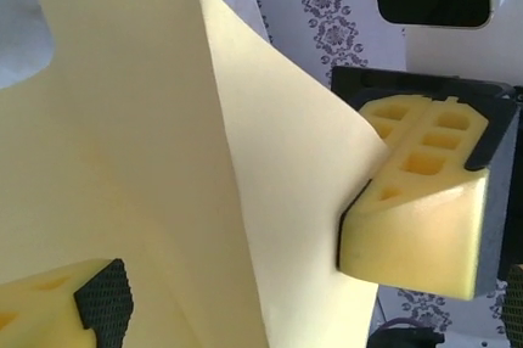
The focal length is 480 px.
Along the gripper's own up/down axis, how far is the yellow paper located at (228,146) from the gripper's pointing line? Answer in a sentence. In the wrist camera image, the vertical offset of the yellow paper from the gripper's pointing line is 2.2 cm up.
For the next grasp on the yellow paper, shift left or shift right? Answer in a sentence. To reach the yellow paper, the hand has to go left.
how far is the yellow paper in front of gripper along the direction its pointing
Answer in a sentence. The fingertips would draw even with the yellow paper after a forward move of 1.7 cm.
